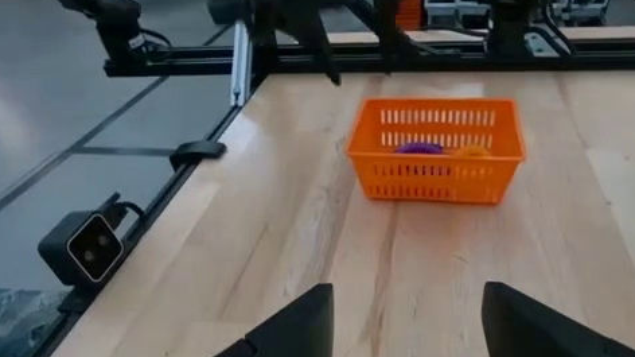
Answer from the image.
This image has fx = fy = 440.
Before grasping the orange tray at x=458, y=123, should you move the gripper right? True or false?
true
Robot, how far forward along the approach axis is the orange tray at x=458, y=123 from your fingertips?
~14.1 inches
